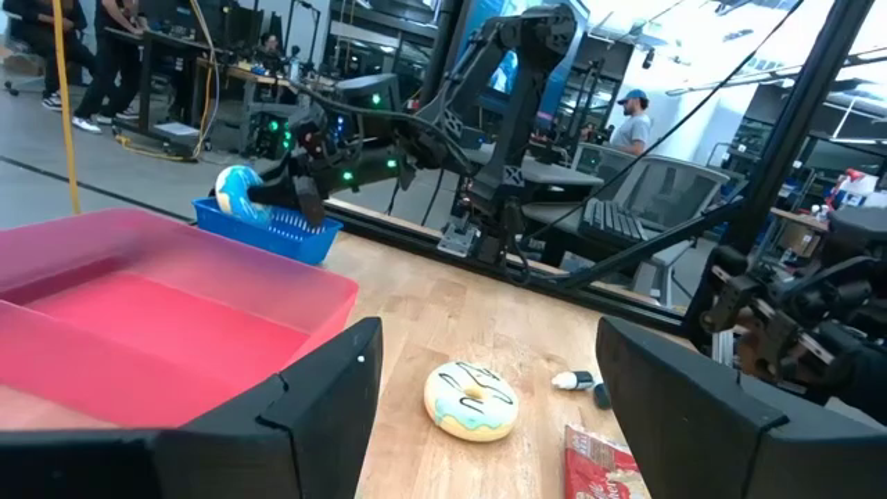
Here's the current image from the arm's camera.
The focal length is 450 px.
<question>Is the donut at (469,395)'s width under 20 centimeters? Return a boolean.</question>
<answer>True</answer>
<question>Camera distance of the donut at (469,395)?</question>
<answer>It's 37.5 centimeters away.</answer>
